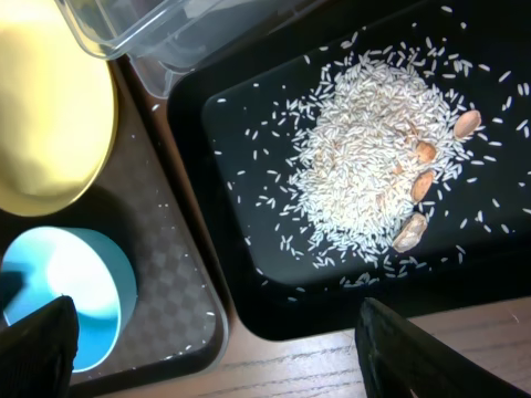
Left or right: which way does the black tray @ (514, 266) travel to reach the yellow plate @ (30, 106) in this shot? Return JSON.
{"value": "left"}
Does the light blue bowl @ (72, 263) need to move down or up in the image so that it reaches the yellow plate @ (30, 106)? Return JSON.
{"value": "up"}
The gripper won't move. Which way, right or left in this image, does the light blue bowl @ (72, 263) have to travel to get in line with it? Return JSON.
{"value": "right"}
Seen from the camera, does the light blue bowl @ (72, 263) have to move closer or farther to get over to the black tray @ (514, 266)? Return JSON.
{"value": "closer"}
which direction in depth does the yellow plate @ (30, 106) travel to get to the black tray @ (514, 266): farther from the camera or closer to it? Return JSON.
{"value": "closer"}
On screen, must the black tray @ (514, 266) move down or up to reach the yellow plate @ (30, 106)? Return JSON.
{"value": "up"}
